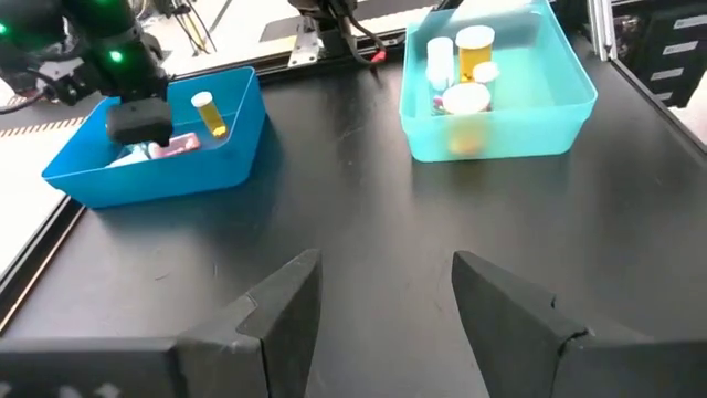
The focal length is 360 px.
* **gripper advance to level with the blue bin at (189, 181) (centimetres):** 32.4
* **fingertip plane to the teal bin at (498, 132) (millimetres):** 268
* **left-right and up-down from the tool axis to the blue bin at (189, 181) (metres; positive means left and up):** (0.217, -0.071)
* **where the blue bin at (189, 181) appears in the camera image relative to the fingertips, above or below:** above
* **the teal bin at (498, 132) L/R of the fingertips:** right
